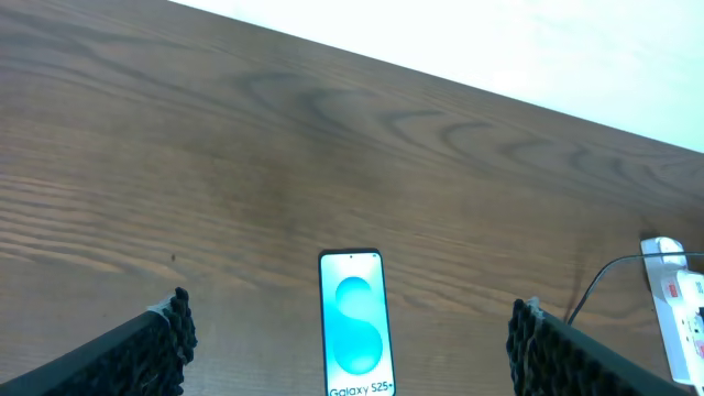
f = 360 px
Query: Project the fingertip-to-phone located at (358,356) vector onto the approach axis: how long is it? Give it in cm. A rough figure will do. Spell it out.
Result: Twenty centimetres
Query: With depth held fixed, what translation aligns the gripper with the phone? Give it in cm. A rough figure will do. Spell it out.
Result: Zero centimetres right / twenty-five centimetres down
